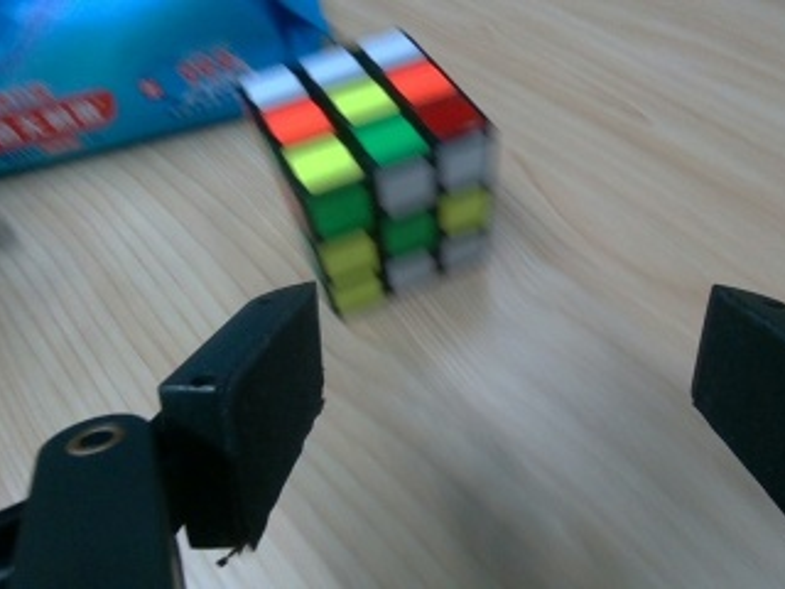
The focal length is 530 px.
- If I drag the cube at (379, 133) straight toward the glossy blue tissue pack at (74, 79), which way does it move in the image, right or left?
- left
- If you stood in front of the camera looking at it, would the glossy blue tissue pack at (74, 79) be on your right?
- yes
